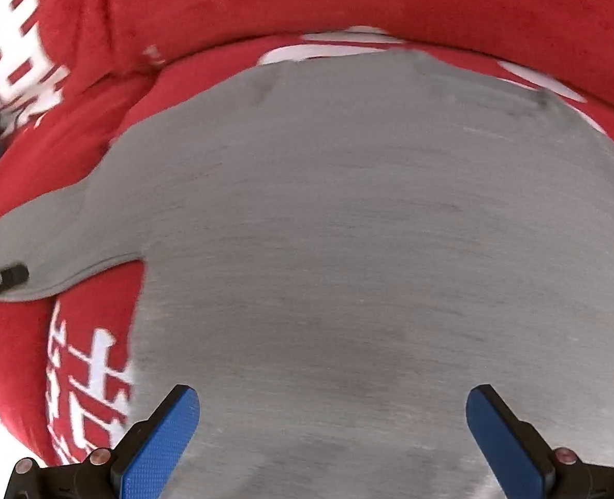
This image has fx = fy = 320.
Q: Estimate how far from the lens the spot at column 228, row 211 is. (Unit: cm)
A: Approximately 21.0cm.
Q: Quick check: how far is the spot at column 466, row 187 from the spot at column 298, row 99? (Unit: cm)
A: Roughly 14.5cm.
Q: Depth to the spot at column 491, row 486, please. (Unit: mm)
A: It's 114mm away.
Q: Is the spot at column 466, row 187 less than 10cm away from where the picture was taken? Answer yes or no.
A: No
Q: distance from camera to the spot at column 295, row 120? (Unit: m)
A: Approximately 0.227m.
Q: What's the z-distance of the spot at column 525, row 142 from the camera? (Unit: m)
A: 0.187m.
